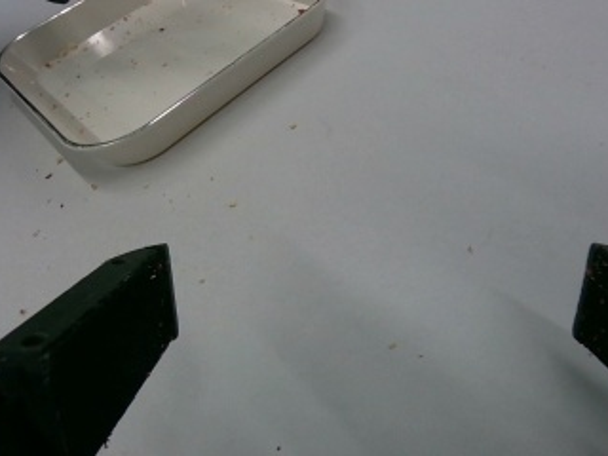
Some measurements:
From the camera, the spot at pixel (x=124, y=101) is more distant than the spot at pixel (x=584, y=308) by 13.4 cm.
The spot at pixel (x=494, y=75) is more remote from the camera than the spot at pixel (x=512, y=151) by 2.4 cm.
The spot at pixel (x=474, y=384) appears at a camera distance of 10.2 cm.
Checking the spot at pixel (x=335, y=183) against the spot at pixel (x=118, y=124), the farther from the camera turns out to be the spot at pixel (x=118, y=124).
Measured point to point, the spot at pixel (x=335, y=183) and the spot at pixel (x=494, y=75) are 8.3 cm apart.
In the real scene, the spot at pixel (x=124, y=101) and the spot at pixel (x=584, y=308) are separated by 21.5 cm, point to point.
